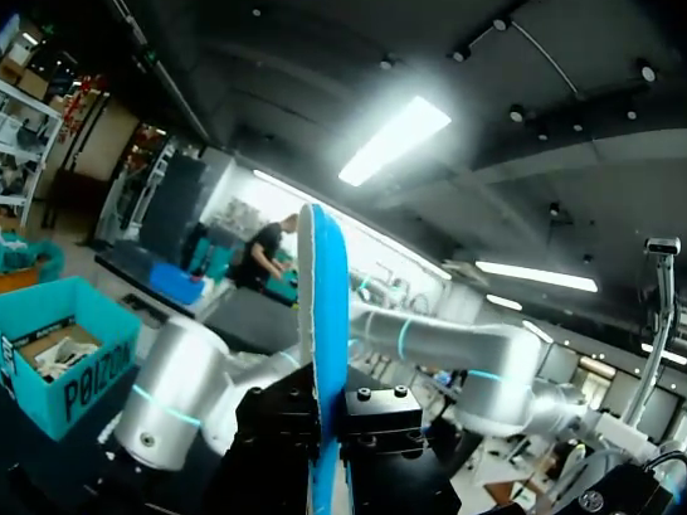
1. Work out how far the point at (427, 86) is from the camera's viewpoint.
[A] 2.0 m [B] 1.1 m
[A] 2.0 m
2. Work out how far the point at (497, 268) is from the camera's viewpoint.
[A] 8.0 m [B] 15.5 m [C] 4.2 m
[C] 4.2 m
3. Work out how far the point at (308, 159) is from the camera's viewpoint.
[A] 2.6 m [B] 4.5 m
[B] 4.5 m
4. Work out how far the point at (500, 210) is from the camera's viewpoint.
[A] 10.7 m [B] 3.0 m [C] 4.6 m [D] 7.0 m
[B] 3.0 m
5. Work out how far the point at (254, 297) is from the camera's viewpoint.
[A] 2.3 m [B] 4.7 m
[A] 2.3 m
6. Work out how far the point at (389, 171) is from the camera's viewpoint.
[A] 3.8 m [B] 8.3 m
[A] 3.8 m
